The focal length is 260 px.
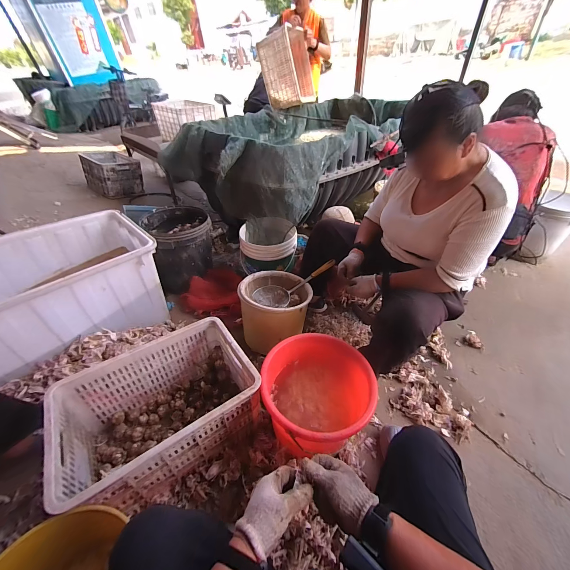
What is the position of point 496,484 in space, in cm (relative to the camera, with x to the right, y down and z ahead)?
(69.2, 65.3, 86.3)

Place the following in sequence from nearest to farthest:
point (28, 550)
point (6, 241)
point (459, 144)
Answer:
point (28, 550) < point (459, 144) < point (6, 241)

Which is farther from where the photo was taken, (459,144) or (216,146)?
(216,146)

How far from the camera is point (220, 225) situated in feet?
6.96

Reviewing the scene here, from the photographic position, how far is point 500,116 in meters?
1.31

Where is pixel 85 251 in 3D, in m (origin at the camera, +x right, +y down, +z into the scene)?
(-1.012, -0.168, 1.339)

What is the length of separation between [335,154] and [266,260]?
76.1cm

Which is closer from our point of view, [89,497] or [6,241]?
[89,497]

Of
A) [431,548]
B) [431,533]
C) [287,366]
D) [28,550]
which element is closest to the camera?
[431,548]

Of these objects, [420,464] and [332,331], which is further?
[332,331]

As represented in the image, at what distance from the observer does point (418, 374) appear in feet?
3.79

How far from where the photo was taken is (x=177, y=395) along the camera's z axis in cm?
101.9

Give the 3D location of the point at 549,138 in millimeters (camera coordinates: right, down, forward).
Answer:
(1152, -637, 1150)

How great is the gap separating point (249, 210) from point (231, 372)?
91.3cm

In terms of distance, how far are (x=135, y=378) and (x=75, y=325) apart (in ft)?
1.08

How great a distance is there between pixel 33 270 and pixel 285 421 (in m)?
1.31

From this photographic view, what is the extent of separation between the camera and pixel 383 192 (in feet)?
3.44

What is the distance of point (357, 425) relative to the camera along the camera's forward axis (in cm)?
70.0

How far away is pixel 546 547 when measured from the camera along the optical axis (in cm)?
75.1

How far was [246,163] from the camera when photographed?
145.2cm

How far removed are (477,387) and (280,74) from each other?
8.927 ft

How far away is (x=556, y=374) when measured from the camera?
1.16 meters

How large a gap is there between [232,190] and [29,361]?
1211 millimetres
